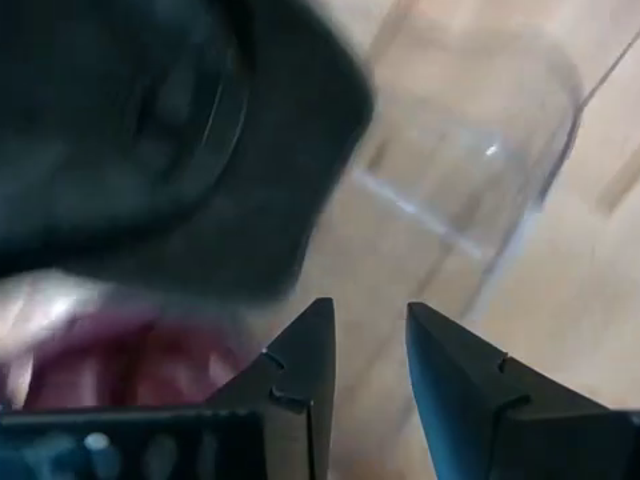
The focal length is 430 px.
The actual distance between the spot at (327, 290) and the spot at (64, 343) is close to 20 centimetres.
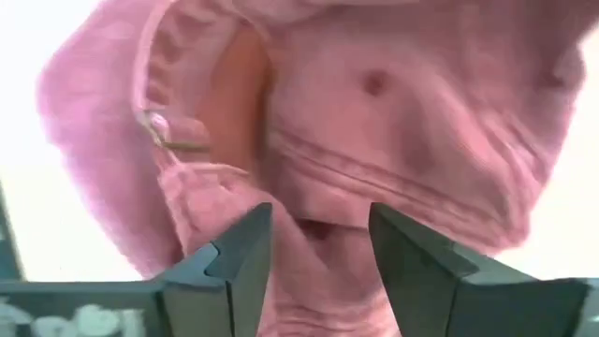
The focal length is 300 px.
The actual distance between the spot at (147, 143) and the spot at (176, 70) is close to 3 centimetres.
